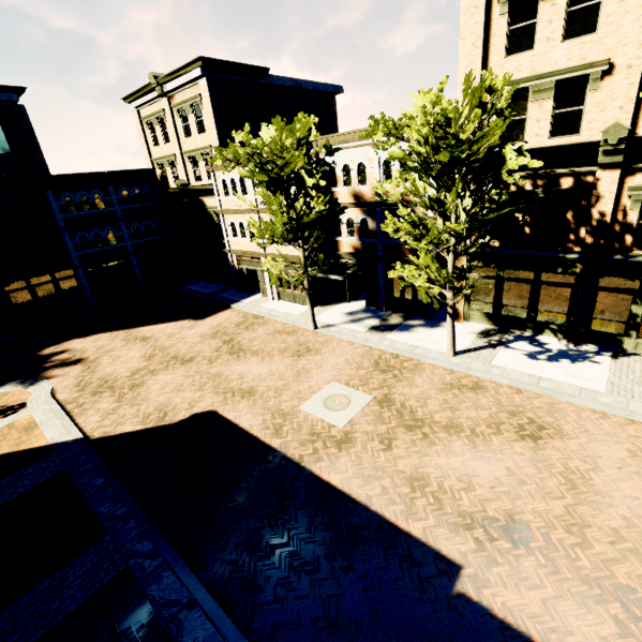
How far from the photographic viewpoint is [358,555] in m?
7.91

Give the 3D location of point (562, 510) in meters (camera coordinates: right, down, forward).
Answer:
(5.84, 4.58, 8.31)

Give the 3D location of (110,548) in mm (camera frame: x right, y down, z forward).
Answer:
(-5180, 5596, 8618)

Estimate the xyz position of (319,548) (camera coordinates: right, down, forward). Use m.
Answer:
(-0.02, 5.34, 8.17)

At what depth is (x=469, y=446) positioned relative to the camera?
10438 mm

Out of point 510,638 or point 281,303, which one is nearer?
point 510,638

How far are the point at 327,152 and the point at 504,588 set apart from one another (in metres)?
16.3

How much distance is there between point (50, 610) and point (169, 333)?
1500 centimetres

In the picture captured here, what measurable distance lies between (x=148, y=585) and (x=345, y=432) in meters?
6.40

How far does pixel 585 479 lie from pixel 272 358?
12374 mm

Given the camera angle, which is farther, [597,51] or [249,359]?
[249,359]

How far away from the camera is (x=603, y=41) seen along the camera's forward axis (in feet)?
36.1

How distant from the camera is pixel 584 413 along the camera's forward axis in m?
11.2

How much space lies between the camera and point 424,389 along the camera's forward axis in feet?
43.4

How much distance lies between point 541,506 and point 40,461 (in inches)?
602

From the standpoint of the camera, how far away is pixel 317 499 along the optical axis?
9.35 metres

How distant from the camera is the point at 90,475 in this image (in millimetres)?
10919

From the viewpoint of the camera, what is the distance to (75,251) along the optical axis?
26.1 metres

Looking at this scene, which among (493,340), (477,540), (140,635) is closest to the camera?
(140,635)

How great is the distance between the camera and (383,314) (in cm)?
1985

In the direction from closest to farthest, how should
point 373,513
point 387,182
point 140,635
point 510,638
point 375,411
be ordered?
point 510,638
point 140,635
point 373,513
point 375,411
point 387,182

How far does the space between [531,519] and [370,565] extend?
13.2 feet

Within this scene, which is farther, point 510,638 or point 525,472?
point 525,472
